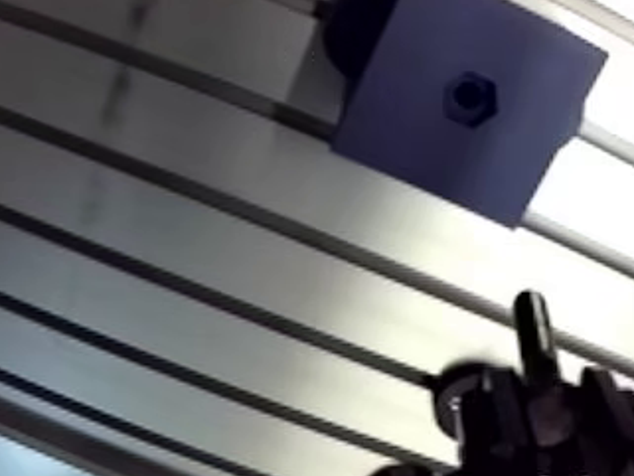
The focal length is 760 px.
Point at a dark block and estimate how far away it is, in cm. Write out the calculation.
Position in the image: (473, 87)
Edges: (372, 53), (564, 141)
Span in the image = √((564 - 372)² + (141 - 53)²) = 211 px
Physical span ≈ 7.4 cm
Depth = focal length × physical span / span in the image = 760 × 7.4 / 211 = 26.7 cm
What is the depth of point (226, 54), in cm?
31.0
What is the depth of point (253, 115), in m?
0.324
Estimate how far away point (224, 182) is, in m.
0.339
